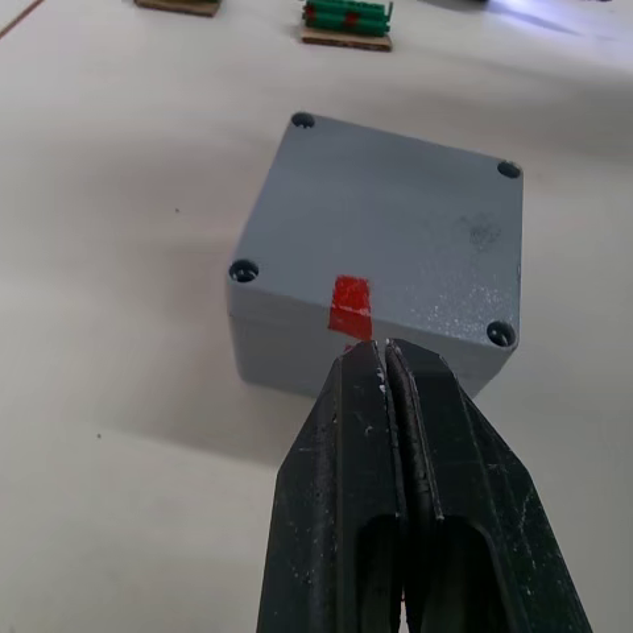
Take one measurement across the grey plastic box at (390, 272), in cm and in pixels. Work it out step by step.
Real span: about 7.4 cm
Endpoints: (240, 239), (518, 301)
Span in the image = sqrt((518 - 240)^2 + (301 - 239)^2) = 285 px
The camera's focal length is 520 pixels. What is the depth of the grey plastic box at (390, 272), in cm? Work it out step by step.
Distance = focal length * real span / span in the image = 520 * 7.4 / 285 = 13.5 cm
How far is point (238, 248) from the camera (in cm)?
13.5
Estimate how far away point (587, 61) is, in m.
0.319
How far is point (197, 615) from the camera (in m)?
0.138
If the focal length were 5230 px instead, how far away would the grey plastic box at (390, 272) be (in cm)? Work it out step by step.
Distance = focal length * real span / span in the image = 5230 * 7.4 / 285 = 135.8 cm
